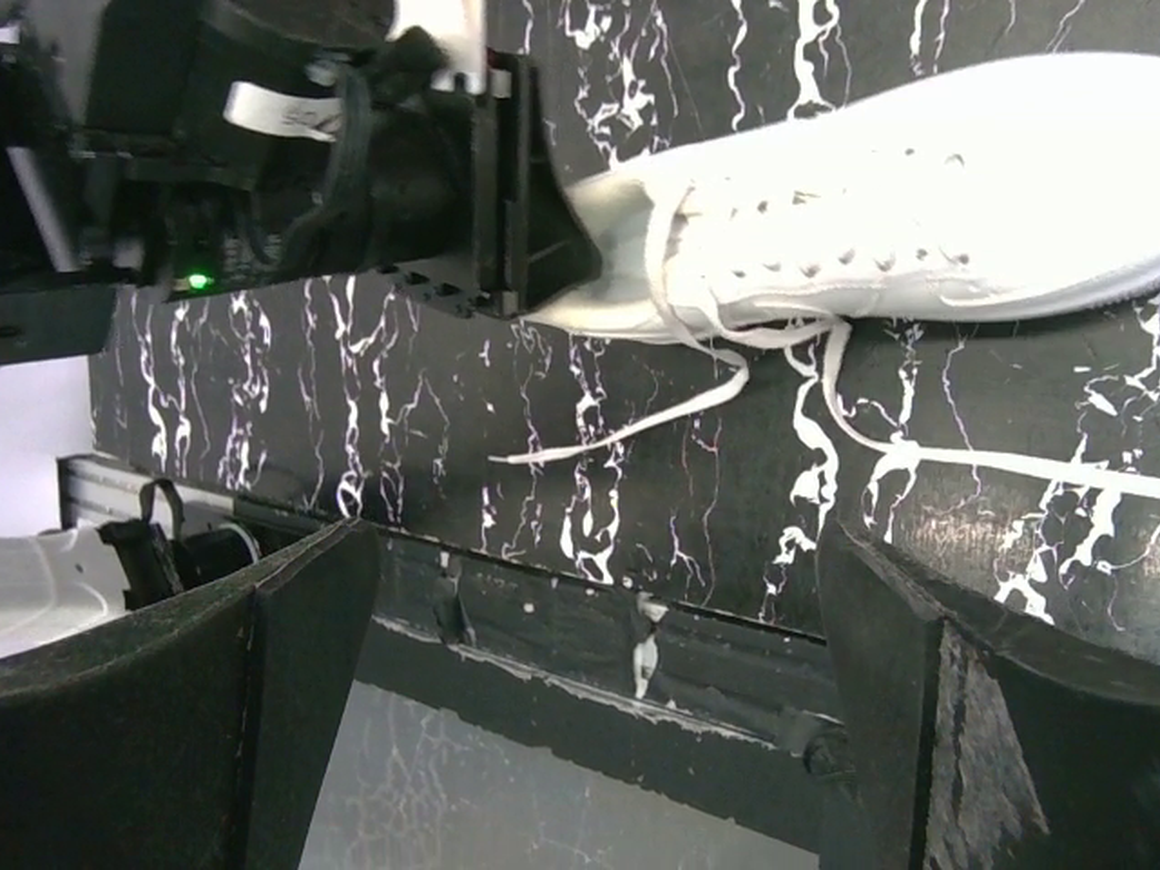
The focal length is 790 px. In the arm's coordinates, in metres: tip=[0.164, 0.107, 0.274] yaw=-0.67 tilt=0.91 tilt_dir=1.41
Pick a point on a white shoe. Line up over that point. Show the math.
White shoe: at (1014, 191)
Where the gripper would land: (909, 424)
Offset right in the image ≈ 0.050 m
Offset up in the image ≈ 0.092 m
Image right, in the arm's axes = (cos(yaw), sin(yaw)) = (cos(-0.67), sin(-0.67)) = (0.784, -0.621)
Image up, in the arm's axes = (-sin(yaw), cos(yaw)) = (0.621, 0.784)
Move = offset right × image right + offset up × image up = 0.050 × (0.784, -0.621) + 0.092 × (0.621, 0.784) = (0.096, 0.041) m
New position = tip + move = (0.164, 0.107) + (0.096, 0.041) = (0.260, 0.148) m
Distance to move = √(0.096² + 0.041²) = 0.104 m
Already lined up (within 0.02 m)? 0.104 ≥ 0.02, so no
